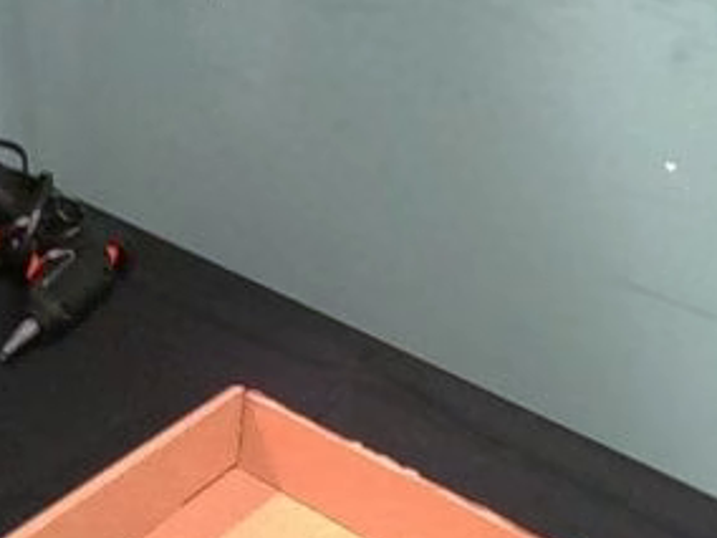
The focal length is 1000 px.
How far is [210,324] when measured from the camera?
1.691ft

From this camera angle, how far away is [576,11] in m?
0.706

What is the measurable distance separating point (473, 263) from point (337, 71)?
0.618ft

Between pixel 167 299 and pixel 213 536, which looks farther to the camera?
pixel 167 299

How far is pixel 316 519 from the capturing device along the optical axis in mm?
397

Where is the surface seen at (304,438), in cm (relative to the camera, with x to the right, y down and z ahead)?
(-2.2, 6.8, 39.3)

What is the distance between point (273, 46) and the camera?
33.64 inches

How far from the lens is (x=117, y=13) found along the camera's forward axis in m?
0.944

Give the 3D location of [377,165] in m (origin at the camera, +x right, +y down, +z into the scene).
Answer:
(0.013, -0.082, 0.834)

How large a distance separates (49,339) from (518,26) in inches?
16.34

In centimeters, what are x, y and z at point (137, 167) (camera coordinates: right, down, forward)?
(-22.2, -10.1, 99.8)

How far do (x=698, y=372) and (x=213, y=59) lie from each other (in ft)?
1.565

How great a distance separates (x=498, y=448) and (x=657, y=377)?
33.4 centimetres

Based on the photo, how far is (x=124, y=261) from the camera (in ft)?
1.804

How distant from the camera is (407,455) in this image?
1.462 feet

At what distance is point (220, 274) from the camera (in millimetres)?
562

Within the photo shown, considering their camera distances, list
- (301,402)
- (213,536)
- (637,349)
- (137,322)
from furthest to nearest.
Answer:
(637,349), (137,322), (301,402), (213,536)

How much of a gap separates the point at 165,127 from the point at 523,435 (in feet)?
1.933

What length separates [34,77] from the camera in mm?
1041

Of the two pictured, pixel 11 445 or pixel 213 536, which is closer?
pixel 213 536

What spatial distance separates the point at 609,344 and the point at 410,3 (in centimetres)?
29.2

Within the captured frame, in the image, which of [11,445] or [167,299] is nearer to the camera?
[11,445]

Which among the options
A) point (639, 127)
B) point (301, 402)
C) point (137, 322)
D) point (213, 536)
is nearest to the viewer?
point (213, 536)
